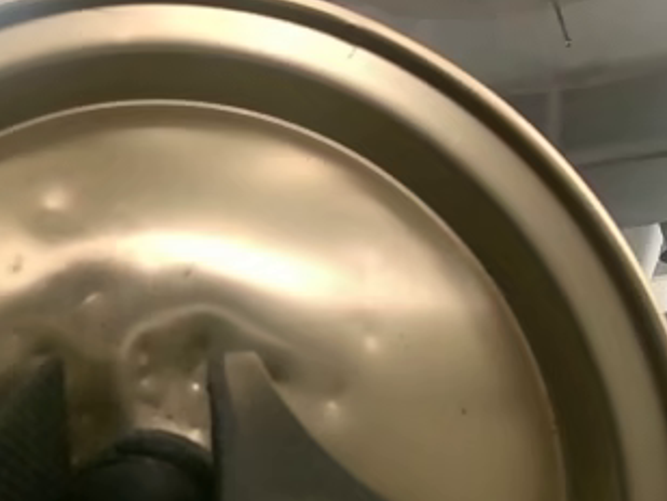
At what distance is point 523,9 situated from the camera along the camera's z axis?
1339 millimetres

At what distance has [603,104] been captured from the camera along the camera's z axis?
5.678ft

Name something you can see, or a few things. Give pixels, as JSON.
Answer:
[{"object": "gold lid", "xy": [156, 322]}]

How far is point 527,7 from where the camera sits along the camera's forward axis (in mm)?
1335

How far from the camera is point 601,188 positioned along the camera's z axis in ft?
6.466

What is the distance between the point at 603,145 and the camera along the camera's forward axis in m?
1.844

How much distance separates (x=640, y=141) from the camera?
1.840 meters
